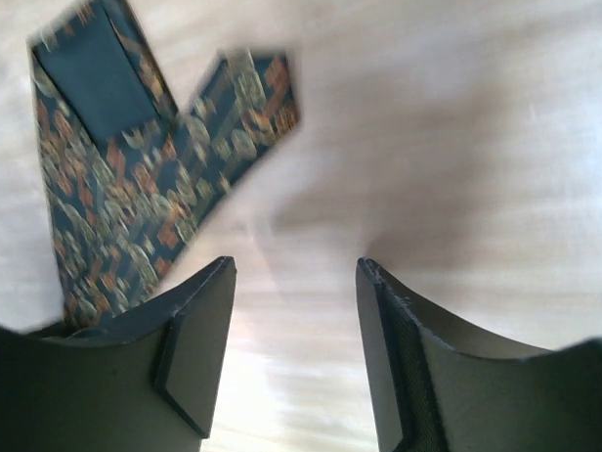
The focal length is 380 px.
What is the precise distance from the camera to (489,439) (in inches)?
2.12

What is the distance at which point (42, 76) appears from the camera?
182 mm

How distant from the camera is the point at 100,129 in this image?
0.180 m

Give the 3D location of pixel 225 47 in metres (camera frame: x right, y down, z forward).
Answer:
(-0.028, -0.065, 0.139)

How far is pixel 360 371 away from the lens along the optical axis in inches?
6.91

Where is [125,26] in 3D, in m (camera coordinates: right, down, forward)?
(-0.070, -0.080, 0.152)

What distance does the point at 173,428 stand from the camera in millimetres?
80

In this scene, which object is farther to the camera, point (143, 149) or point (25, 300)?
point (25, 300)

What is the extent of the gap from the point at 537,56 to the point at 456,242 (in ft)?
0.199

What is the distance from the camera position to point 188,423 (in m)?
0.090

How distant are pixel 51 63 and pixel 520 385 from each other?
0.707 feet

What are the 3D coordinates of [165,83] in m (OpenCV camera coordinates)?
(-0.056, -0.059, 0.158)

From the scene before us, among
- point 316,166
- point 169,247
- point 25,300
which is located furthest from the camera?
point 25,300

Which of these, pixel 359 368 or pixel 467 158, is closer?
pixel 467 158

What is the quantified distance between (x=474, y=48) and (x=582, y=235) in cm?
6.5

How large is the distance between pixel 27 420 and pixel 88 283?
0.205 metres

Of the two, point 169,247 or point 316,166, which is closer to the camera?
point 316,166

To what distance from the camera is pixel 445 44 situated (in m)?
0.110

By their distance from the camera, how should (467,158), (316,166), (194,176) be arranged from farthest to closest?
(194,176)
(316,166)
(467,158)

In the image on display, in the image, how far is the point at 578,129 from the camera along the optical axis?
0.345 ft

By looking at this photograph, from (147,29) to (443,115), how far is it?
0.389 feet

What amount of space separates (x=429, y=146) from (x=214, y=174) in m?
0.087

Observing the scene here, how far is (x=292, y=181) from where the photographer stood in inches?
5.91
